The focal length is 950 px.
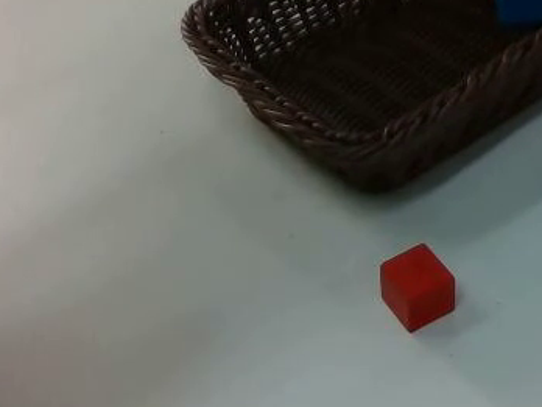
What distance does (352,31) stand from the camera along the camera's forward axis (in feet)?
2.213

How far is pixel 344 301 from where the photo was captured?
1.681 feet

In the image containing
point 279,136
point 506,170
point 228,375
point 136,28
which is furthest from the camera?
point 136,28

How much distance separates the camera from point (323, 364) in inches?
19.04

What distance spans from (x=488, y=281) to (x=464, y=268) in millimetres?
15

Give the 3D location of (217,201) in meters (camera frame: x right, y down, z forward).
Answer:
(-0.033, -0.001, 0.586)

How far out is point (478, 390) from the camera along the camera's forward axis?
0.457m

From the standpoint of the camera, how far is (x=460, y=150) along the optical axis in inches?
22.98

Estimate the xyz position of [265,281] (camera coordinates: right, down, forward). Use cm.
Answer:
(-0.3, 4.4, 53.1)

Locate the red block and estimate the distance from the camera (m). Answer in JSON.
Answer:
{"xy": [418, 289], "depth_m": 0.477}

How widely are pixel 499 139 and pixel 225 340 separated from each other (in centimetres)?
21.8

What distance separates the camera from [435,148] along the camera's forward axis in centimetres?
55.1

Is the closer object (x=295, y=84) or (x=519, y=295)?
(x=519, y=295)

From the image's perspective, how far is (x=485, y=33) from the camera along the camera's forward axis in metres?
0.651

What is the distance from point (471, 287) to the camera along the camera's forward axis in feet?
1.660

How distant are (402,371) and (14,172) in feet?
0.986

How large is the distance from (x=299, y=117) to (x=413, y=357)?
0.482ft

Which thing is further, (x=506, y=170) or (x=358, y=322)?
(x=506, y=170)
